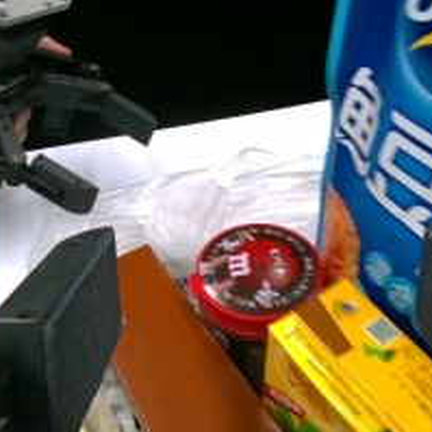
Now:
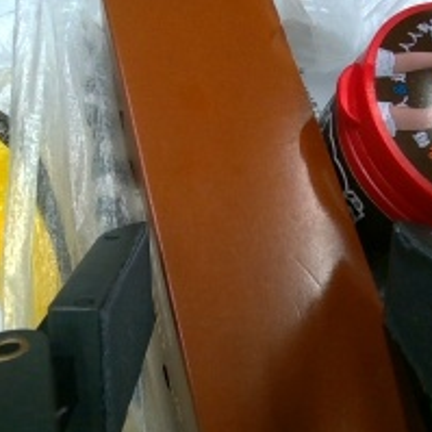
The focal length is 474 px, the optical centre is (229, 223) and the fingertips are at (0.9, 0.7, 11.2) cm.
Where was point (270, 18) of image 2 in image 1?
[155, 264]
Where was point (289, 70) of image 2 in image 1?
[169, 285]
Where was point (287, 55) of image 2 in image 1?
[167, 278]
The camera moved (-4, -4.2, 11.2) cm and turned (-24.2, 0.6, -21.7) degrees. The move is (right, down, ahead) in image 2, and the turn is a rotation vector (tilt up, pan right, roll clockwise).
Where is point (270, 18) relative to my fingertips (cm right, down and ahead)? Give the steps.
In image 1: (155, 264)
Lens distortion: small
Corrected for the turn = (155, 264) rotated by (24.2, -0.6, 21.7) degrees = (174, 28)
Disparity in x = 174 - 270 = -96 px
Pixels from centre = 174 - 229 = -55 px
Depth = (focal length × move right - pixels from centre × move ahead) / disparity = (474 × (-4) - (-55) × 11.2) / (-96) = (-1896 - (-616)) / (-96) = -1280 / (-96) = 13.3 cm
Right of the camera = (x - centre x) × depth / focal length = (270 - 229) × 13.3 / 474 = 1.2 cm
Down from the camera = (y - centre y) × depth / focal length = (18 - 223) × 13.3 / 474 = -5.8 cm
From the fingertips = (right, down, depth) - fingertips = (1.2, -5.8, 13.3) - (0.9, 0.7, 11.2) = (0.3, -6.5, 2.1) cm
Between the fingers? no
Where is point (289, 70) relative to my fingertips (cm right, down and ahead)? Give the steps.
In image 1: (169, 285)
Lens distortion: small
Corrected for the turn = (169, 285) rotated by (24.2, -0.6, 21.7) degrees = (181, 56)
Disparity in x = 181 - 289 = -108 px
Pixels from centre = 181 - 229 = -48 px
Depth = (focal length × move right - pixels from centre × move ahead) / disparity = (474 × (-4) - (-48) × 11.2) / (-108) = (-1896 - (-537.6)) / (-108) = -1358.4 / (-108) = 12.6 cm
Right of the camera = (x - centre x) × depth / focal length = (289 - 229) × 12.6 / 474 = 1.6 cm
Down from the camera = (y - centre y) × depth / focal length = (70 - 223) × 12.6 / 474 = -4.1 cm
From the fingertips = (right, down, depth) - fingertips = (1.6, -4.1, 12.6) - (0.9, 0.7, 11.2) = (0.7, -4.8, 1.4) cm
Between the fingers? no
